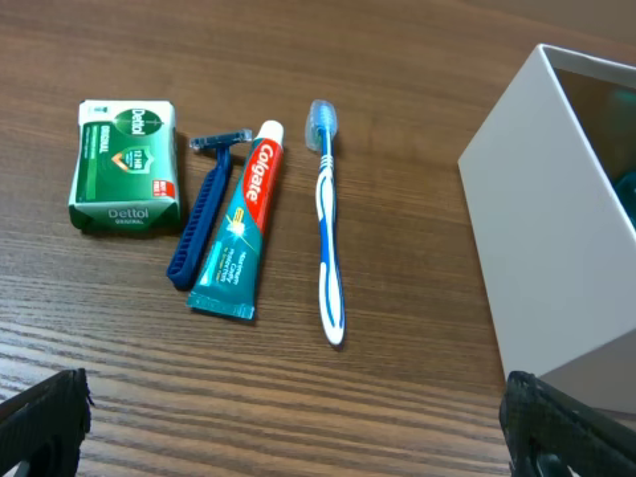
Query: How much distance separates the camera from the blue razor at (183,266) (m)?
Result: 0.229 meters
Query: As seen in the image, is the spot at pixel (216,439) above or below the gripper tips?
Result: Below
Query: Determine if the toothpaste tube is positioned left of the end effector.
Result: Yes
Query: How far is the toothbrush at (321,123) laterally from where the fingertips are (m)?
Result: Right: 0.016 meters
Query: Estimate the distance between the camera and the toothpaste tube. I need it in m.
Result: 0.227 meters
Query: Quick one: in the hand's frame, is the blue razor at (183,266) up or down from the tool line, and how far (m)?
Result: Down: 0.041 meters
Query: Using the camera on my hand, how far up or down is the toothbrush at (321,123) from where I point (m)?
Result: Up: 0.012 meters
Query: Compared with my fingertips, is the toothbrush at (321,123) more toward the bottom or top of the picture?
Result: Top
